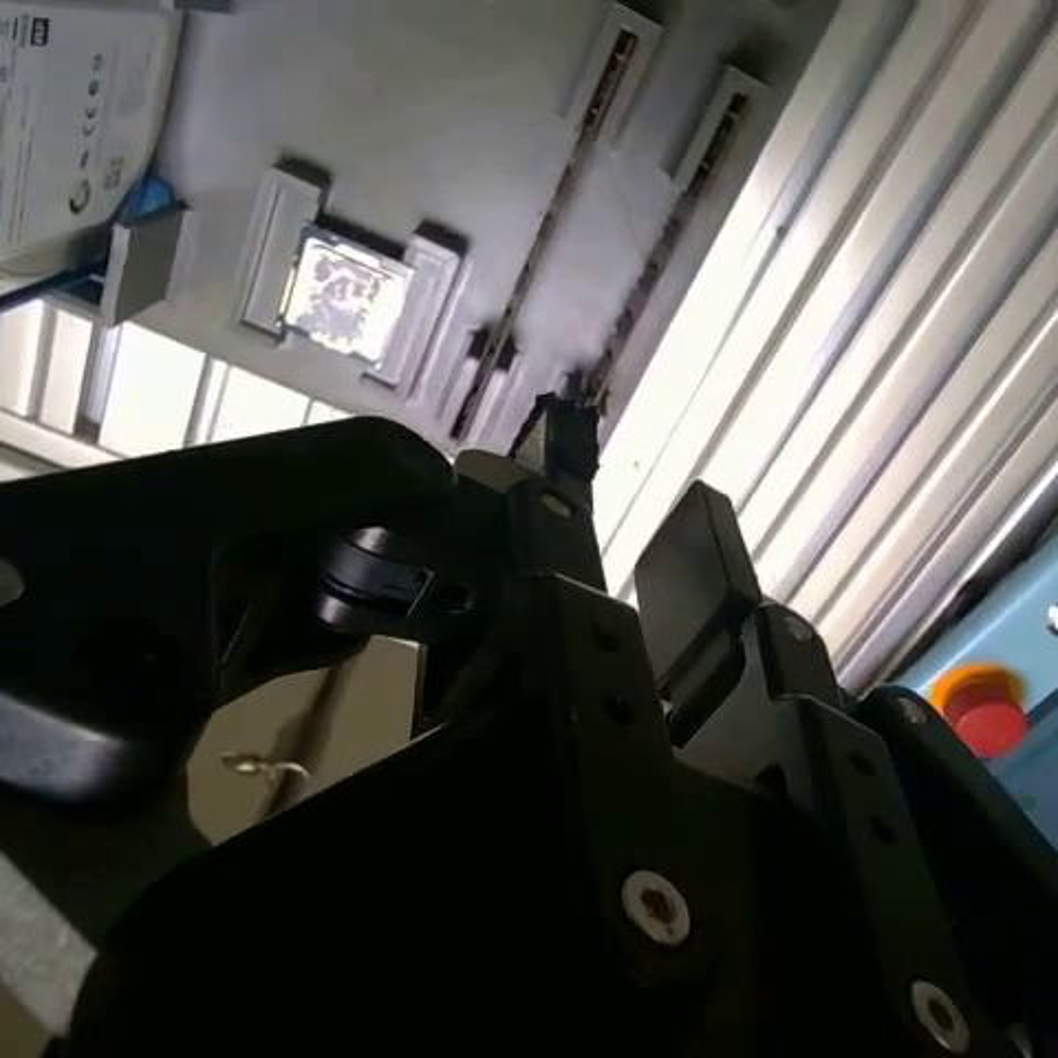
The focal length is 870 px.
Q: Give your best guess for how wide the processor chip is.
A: 3.6 centimeters
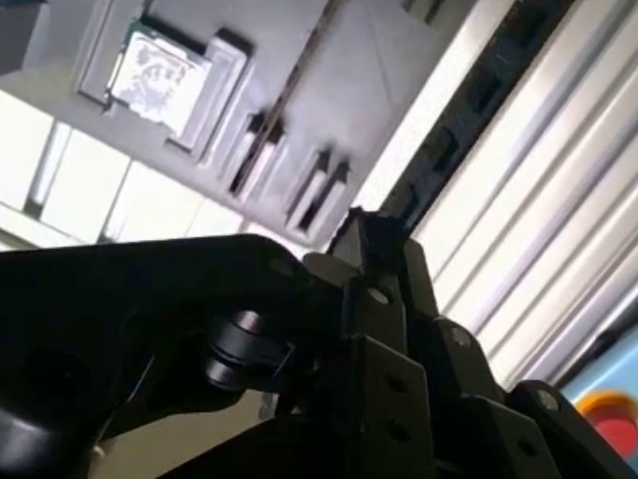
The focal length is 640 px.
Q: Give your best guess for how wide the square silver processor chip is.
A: 3.7 centimeters
